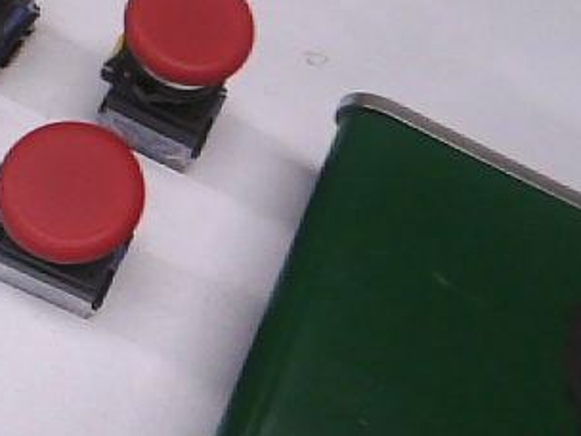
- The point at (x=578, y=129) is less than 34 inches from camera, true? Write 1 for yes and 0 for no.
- 1
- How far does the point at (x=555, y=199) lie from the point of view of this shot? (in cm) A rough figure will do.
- 28 centimetres
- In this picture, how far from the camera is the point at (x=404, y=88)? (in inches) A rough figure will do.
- 14 inches
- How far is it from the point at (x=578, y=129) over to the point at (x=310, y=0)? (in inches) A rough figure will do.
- 5 inches
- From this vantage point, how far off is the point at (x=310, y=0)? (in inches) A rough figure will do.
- 14 inches
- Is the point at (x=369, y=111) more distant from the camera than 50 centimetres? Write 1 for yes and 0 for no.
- 0
